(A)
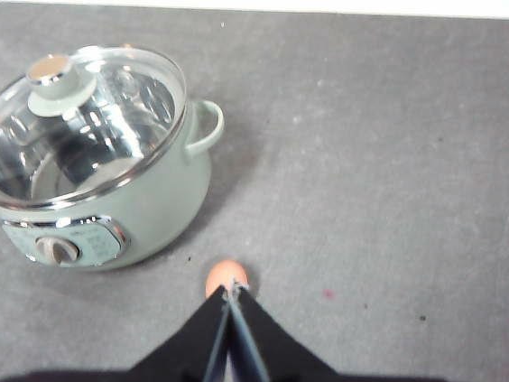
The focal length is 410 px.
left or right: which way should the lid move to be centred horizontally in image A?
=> right
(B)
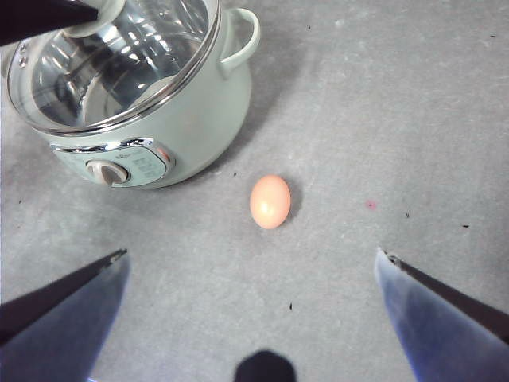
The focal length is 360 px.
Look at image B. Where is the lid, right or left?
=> left
